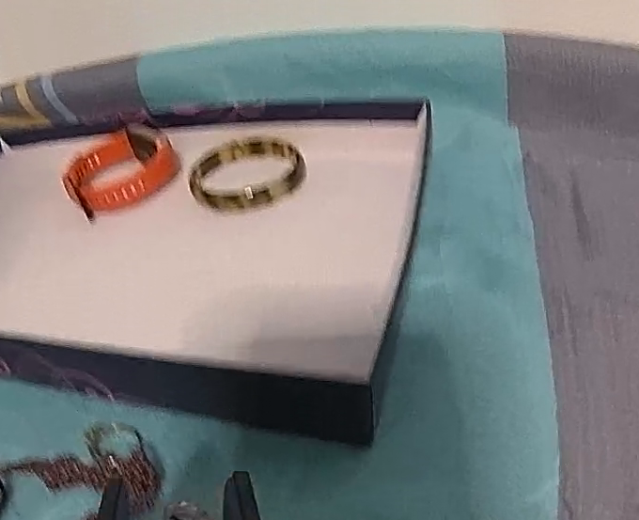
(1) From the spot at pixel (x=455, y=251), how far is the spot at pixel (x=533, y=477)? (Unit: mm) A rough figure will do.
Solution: About 107 millimetres.
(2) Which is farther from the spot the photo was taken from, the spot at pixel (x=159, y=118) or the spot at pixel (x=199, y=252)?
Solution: The spot at pixel (x=159, y=118).
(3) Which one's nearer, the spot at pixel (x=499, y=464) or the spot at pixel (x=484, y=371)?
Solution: The spot at pixel (x=499, y=464).
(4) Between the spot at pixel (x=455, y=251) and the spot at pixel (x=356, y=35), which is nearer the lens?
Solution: The spot at pixel (x=455, y=251).
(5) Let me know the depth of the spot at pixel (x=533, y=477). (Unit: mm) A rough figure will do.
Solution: About 157 millimetres.
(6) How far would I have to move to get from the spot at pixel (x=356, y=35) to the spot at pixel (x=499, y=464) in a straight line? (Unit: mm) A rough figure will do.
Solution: About 290 millimetres.
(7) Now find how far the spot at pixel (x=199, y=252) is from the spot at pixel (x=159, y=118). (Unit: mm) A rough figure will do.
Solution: About 117 millimetres.
